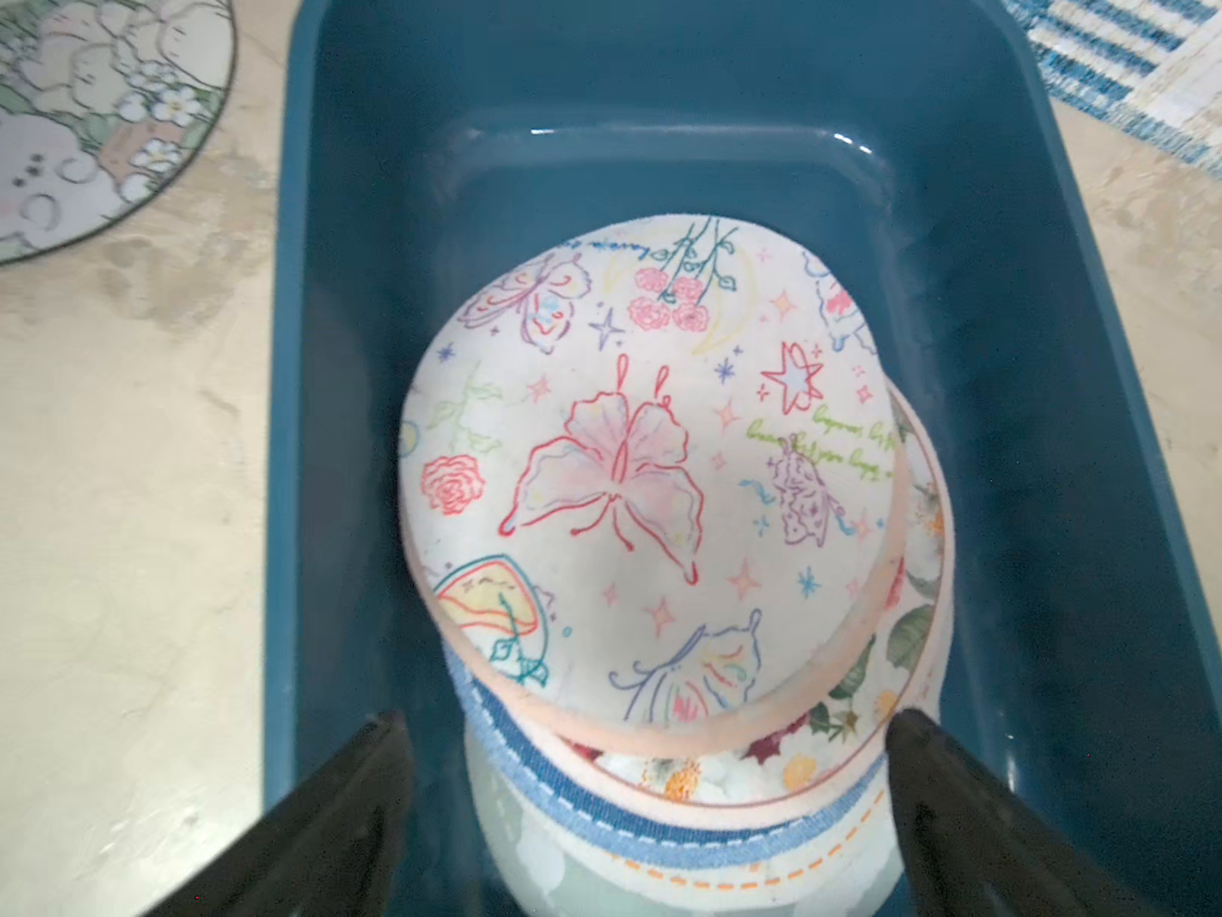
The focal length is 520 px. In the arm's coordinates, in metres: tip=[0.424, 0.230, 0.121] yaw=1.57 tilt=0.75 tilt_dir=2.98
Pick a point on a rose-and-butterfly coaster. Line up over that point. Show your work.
Rose-and-butterfly coaster: at (656, 485)
Where the gripper would land: (622, 696)
Error right in the picture ~ 0.010 m
Error up in the picture ~ 0.061 m
Picture right, in the arm's axes = (cos(yaw), sin(yaw)) = (cos(1.57), sin(1.57)) = (0.001, 1.000)
Picture up, in the arm's axes = (-sin(yaw), cos(yaw)) = (-1.000, 0.001)
Move = error right * picture right + error up * picture up = 0.010 * (0.001, 1.000) + 0.061 * (-1.000, 0.001) = (-0.061, 0.010) m
New position = tip + move = (0.424, 0.230) + (-0.061, 0.010) = (0.363, 0.240) m
Length of the move = sqrt((-0.061)**2 + 0.010**2) = 0.062 m
Lined up to begin with (within 0.02 m)? 0.062 >= 0.02, so no
